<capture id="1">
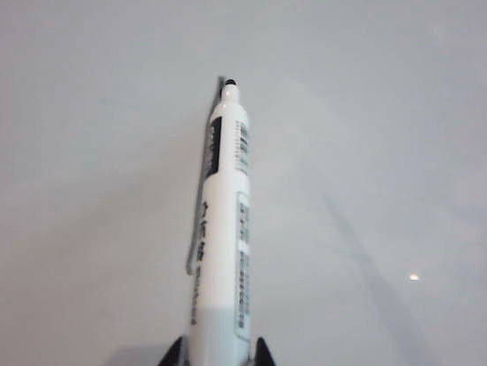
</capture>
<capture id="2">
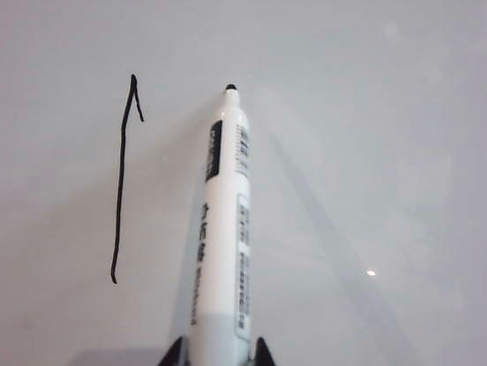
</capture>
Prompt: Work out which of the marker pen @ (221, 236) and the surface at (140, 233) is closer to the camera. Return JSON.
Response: {"result": "marker pen @ (221, 236)"}

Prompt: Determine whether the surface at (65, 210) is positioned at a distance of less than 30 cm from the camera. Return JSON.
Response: {"result": true}

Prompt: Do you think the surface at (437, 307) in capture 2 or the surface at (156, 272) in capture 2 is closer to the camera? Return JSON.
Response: {"result": "surface at (437, 307) in capture 2"}

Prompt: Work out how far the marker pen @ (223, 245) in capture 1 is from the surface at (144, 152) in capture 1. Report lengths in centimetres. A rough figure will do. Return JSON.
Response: {"result_cm": 14}

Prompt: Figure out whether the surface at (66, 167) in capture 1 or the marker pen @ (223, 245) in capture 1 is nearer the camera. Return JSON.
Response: {"result": "marker pen @ (223, 245) in capture 1"}

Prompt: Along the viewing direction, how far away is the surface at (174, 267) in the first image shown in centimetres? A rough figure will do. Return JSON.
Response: {"result_cm": 25}

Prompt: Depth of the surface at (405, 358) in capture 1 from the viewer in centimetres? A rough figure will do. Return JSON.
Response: {"result_cm": 21}

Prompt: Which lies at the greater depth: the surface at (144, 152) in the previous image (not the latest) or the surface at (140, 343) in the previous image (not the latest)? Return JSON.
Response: {"result": "surface at (140, 343) in the previous image (not the latest)"}

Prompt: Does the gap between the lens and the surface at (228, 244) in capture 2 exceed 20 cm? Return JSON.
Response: {"result": false}

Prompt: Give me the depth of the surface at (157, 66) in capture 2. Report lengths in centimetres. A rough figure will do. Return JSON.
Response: {"result_cm": 19}

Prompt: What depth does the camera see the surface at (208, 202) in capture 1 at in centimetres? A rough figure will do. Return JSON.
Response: {"result_cm": 12}

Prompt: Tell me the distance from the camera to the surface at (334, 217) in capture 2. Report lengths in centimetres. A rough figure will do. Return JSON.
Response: {"result_cm": 19}

